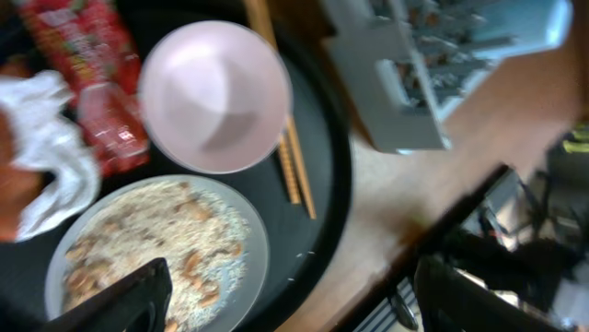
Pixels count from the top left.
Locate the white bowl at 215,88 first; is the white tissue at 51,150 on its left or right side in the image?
left
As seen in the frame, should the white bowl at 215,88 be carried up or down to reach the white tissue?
down
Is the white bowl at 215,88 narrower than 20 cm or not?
Yes
